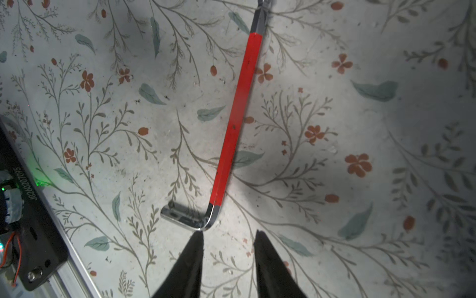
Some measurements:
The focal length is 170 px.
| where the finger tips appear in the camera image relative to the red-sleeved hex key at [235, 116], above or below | Below. |
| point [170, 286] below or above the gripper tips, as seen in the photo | Below. |
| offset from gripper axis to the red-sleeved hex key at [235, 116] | Right by 1 cm; up by 5 cm. |
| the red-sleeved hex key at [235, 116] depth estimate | 13 cm. |
